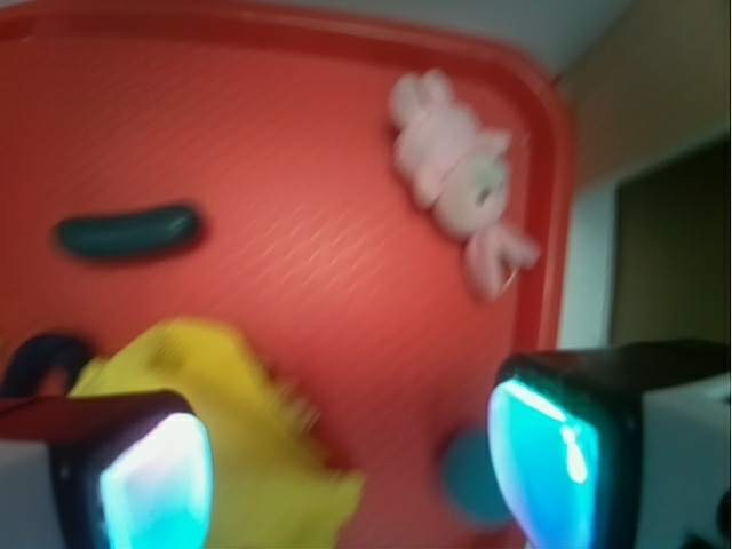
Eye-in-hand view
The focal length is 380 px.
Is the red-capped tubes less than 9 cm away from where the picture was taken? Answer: I'd need a view that shows the red-capped tubes, and this one doesn't.
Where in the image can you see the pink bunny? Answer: (458, 172)
